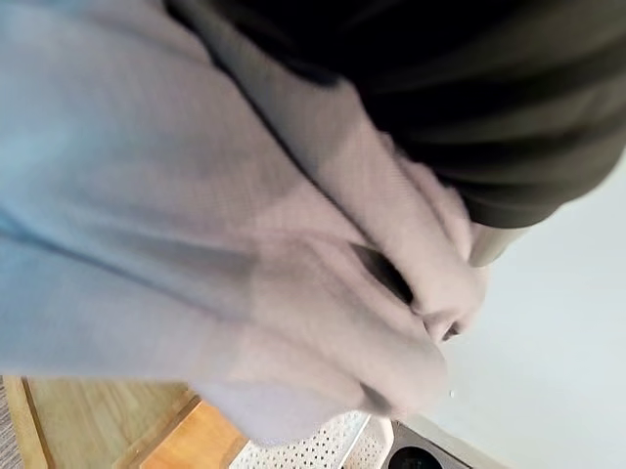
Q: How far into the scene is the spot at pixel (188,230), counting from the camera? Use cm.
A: Around 6.0 cm
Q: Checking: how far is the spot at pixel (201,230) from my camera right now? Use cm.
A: Around 6.1 cm
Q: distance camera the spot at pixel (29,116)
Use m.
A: Around 0.049 m
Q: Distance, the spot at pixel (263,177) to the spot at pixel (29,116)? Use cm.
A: Around 3.8 cm
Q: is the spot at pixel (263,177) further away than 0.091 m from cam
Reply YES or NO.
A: NO
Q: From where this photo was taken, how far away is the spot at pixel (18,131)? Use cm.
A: Around 5.0 cm
